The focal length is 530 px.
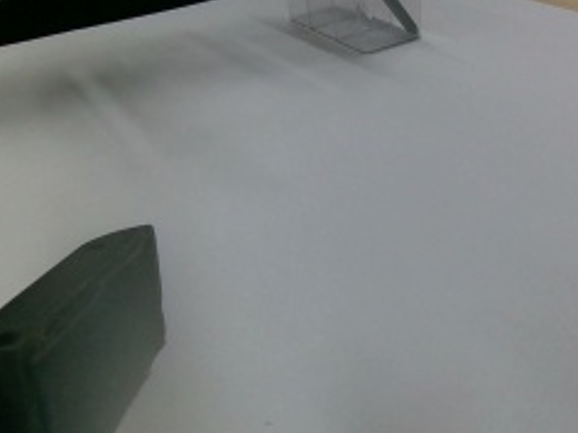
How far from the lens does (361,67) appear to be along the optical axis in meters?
0.40

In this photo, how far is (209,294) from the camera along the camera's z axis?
22.6 cm

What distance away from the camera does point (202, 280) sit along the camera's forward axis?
9.22 inches

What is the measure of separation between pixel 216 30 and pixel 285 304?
1.201 ft

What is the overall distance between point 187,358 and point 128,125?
0.21m

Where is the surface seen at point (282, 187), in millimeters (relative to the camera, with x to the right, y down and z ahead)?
(-2, -15, 282)

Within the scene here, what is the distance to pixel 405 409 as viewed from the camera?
168 mm

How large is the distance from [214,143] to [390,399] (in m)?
0.21

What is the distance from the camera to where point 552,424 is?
6.07 inches

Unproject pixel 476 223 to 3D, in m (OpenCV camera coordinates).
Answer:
(0.085, 0.003, 0.233)

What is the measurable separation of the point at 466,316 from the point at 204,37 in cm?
38.9

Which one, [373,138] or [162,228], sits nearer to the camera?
[162,228]

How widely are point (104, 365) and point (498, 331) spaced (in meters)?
0.15

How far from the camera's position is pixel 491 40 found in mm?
401

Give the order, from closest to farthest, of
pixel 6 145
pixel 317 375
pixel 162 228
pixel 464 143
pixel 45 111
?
1. pixel 317 375
2. pixel 162 228
3. pixel 464 143
4. pixel 6 145
5. pixel 45 111

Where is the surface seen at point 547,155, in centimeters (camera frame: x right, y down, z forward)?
(13.6, -3.2, 26.8)

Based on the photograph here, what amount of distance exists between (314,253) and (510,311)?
0.284 feet

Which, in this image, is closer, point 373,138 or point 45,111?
point 373,138

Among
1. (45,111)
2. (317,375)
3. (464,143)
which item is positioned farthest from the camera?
(45,111)

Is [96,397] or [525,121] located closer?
[96,397]

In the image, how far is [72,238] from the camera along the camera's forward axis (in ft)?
0.89

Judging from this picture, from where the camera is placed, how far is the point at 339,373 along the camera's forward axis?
18.4 cm

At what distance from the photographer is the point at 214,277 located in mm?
235
